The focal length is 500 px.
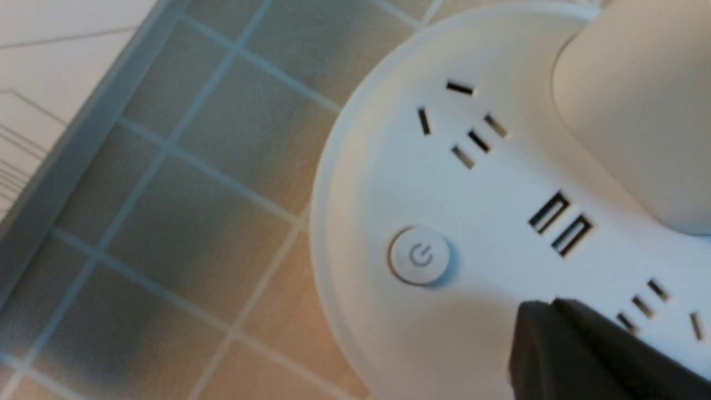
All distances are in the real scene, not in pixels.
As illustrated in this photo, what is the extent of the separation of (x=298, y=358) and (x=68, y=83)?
3.91 inches

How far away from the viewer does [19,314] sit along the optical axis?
5.96 inches

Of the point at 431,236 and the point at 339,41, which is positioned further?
the point at 339,41

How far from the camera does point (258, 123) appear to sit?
0.163 m

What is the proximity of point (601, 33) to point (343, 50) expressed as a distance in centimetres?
8.2

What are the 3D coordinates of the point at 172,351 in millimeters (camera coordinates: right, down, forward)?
(-59, 44, 155)

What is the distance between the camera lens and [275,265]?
160 mm

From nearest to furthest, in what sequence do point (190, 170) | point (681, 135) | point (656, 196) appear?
1. point (681, 135)
2. point (656, 196)
3. point (190, 170)

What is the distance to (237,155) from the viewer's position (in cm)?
16.2

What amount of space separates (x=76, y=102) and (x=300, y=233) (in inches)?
2.81

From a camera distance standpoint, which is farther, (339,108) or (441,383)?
(339,108)

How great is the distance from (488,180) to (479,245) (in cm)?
1.8

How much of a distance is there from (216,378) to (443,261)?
0.080 meters

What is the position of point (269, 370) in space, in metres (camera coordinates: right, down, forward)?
(-0.030, 0.050, 0.157)

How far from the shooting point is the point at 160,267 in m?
0.157

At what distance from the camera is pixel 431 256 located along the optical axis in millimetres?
132

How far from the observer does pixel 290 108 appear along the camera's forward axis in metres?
0.164

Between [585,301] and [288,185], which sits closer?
[585,301]

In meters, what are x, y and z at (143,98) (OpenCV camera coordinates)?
(-0.070, -0.035, 0.160)

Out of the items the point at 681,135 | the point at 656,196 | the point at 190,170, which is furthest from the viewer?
the point at 190,170

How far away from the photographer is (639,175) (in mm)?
129

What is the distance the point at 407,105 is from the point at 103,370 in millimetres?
120

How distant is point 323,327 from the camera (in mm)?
160
